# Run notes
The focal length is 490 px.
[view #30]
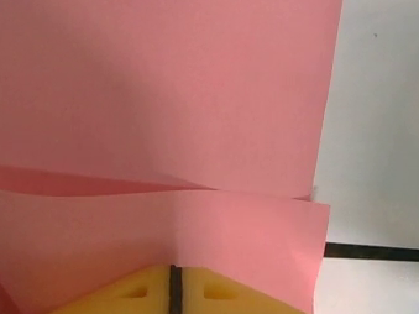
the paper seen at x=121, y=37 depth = 84 mm
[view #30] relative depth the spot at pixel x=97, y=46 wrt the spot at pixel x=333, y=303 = -54 mm
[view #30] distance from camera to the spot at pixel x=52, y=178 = 80 mm
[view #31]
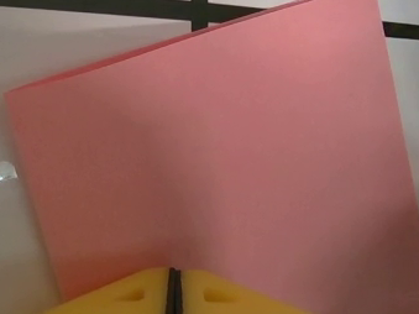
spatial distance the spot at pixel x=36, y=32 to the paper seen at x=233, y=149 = 46 mm
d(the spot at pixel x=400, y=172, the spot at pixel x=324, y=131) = 30 mm
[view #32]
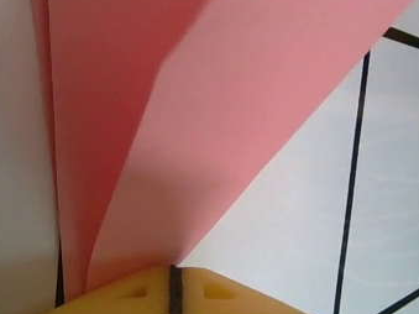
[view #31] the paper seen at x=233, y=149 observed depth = 104 mm
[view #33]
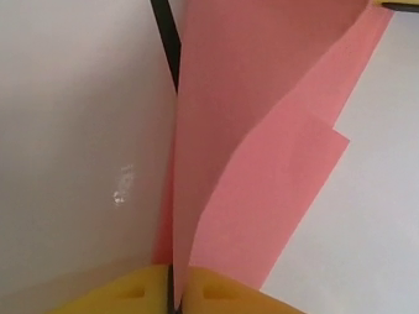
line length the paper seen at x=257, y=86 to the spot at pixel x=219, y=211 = 26 mm
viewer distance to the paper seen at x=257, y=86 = 100 mm
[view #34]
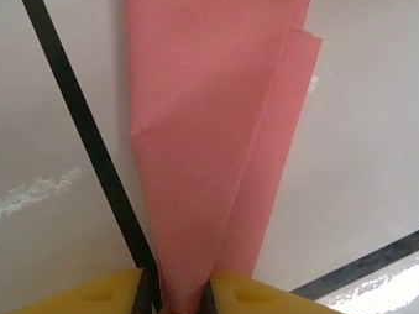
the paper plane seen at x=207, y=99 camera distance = 98 mm
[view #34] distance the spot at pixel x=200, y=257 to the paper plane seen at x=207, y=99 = 31 mm
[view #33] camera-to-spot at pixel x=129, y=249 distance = 97 mm
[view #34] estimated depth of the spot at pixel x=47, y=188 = 97 mm
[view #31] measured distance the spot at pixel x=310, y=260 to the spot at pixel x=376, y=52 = 54 mm
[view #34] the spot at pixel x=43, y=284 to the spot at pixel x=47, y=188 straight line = 19 mm
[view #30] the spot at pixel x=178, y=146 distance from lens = 95 mm
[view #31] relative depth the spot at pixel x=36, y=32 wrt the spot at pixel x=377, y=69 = -46 mm
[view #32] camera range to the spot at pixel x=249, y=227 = 118 mm
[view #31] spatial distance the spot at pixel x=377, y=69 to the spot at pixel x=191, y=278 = 74 mm
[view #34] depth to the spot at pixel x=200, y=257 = 99 mm
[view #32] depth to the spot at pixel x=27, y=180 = 73 mm
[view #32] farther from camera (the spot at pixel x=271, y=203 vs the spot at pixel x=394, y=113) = the spot at pixel x=394, y=113
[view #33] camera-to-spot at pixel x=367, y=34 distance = 115 mm
